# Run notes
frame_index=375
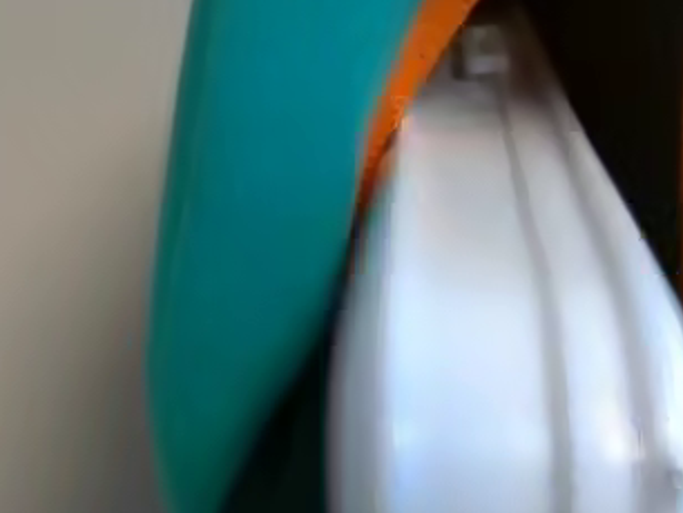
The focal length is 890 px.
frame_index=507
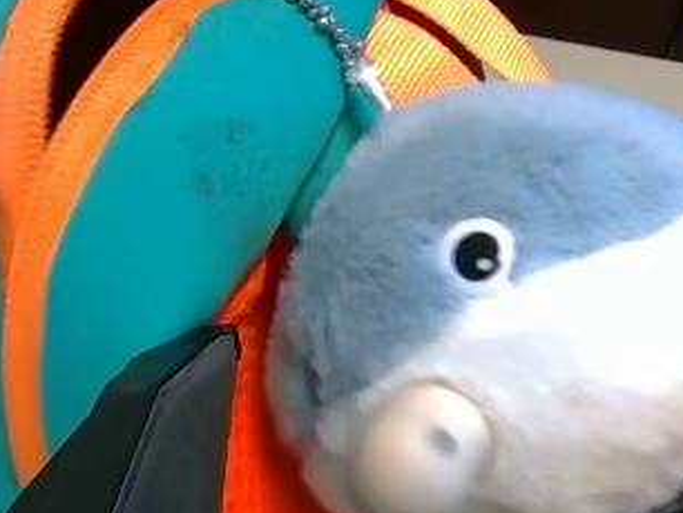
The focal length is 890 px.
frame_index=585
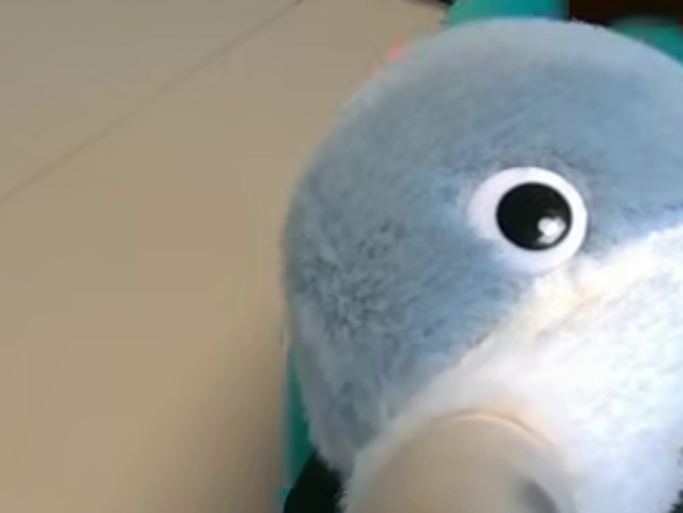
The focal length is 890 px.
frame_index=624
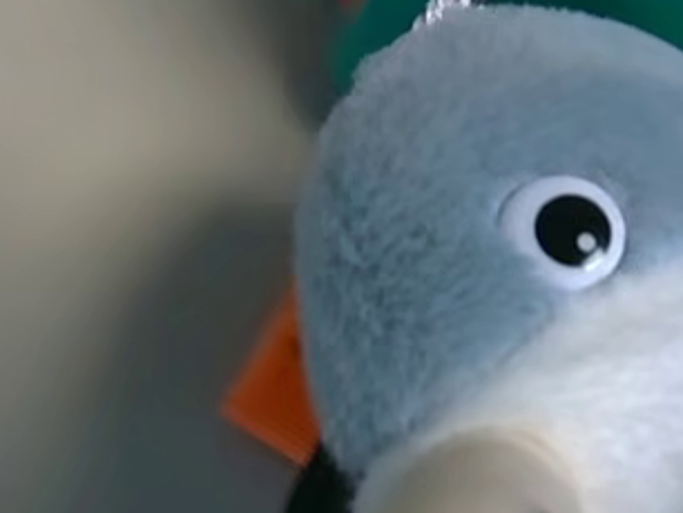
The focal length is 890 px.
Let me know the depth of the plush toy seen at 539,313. Roughly 77 mm
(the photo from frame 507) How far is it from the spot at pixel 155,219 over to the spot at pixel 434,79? Roughly 62 mm
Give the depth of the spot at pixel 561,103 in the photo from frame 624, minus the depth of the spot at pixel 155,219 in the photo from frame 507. -53 mm
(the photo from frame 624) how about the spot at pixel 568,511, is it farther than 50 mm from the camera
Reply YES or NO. YES
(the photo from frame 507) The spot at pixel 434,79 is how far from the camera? Roughly 167 mm
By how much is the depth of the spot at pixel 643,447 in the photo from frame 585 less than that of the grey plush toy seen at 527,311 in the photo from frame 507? 34 mm
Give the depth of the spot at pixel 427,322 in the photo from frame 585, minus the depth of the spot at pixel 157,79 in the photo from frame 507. -62 mm
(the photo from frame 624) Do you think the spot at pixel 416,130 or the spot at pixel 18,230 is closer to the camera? The spot at pixel 416,130
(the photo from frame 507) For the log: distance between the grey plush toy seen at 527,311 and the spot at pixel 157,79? Roughly 71 mm
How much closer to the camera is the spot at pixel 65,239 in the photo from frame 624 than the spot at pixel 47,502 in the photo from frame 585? 227 mm
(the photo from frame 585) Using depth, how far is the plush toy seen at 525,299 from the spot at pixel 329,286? Roughly 20 mm
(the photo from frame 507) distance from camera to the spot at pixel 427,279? Roughly 118 mm
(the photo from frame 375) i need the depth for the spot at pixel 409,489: Roughly 75 mm
